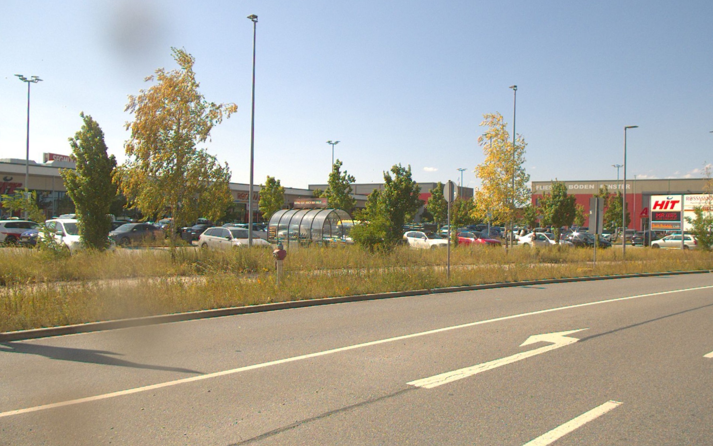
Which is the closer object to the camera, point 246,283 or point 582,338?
point 582,338

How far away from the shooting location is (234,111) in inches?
786

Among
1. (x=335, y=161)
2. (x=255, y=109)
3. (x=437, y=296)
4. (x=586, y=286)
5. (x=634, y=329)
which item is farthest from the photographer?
(x=335, y=161)

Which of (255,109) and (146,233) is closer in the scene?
(255,109)

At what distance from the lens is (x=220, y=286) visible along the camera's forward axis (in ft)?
41.8

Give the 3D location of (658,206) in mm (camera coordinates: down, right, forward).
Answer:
(-1354, 25269, 53655)

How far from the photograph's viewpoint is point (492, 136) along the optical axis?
3249 cm

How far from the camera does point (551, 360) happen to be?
727 cm

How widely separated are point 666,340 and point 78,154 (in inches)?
805

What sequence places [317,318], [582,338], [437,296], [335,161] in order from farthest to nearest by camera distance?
[335,161]
[437,296]
[317,318]
[582,338]

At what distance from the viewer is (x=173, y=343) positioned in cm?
828

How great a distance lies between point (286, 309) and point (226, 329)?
239 centimetres

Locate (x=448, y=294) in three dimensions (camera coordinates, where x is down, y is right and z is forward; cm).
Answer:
(155, 208, 1463)

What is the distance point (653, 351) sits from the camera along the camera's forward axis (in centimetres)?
799

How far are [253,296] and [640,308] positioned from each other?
7.27 meters

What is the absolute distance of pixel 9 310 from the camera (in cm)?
985

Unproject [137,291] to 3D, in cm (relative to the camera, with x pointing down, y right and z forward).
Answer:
(118, -397, 1189)

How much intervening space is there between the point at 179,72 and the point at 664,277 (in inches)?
665

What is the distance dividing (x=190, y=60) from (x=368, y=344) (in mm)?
13740

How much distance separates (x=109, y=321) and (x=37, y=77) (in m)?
39.2

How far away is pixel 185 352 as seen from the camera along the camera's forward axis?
7.63m

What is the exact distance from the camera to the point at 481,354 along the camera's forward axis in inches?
305

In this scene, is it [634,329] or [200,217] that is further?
[200,217]
